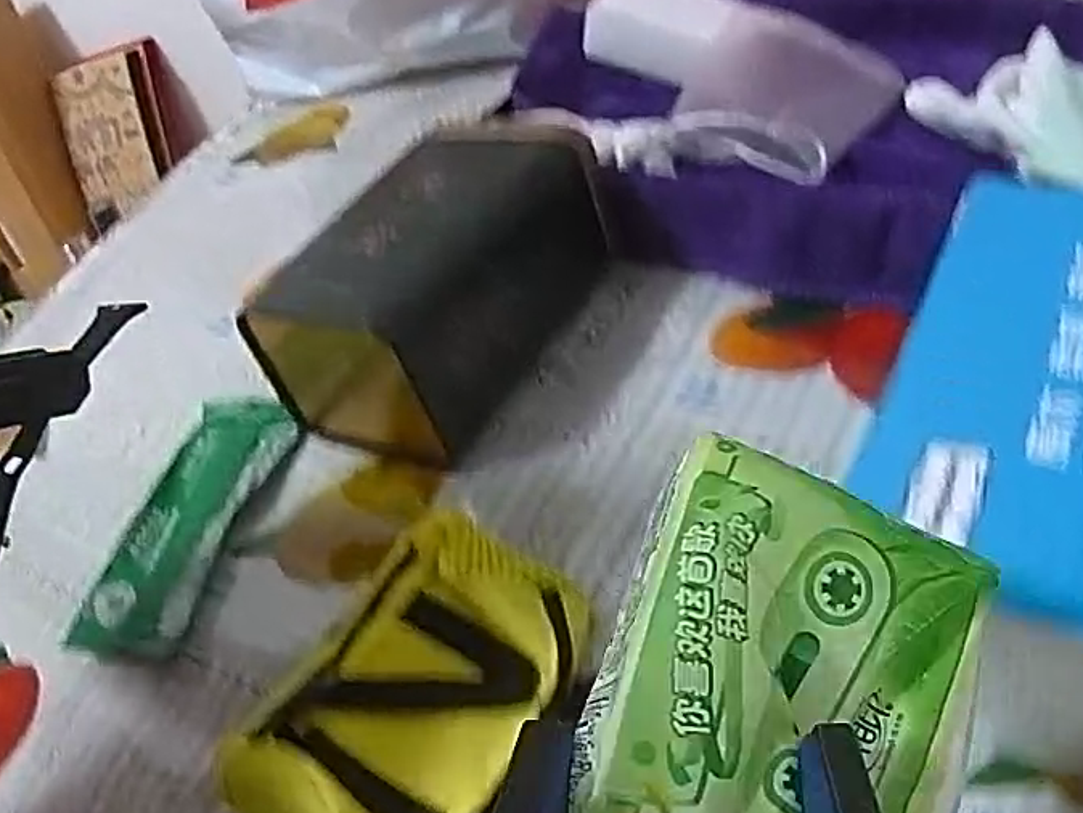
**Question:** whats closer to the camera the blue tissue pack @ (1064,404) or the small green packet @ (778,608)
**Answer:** The small green packet.

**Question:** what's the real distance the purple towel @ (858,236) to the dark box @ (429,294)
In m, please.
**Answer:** 0.14 meters.

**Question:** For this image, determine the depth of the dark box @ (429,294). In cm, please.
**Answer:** 29 centimeters.

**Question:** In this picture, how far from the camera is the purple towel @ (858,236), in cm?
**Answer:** 32 centimeters.

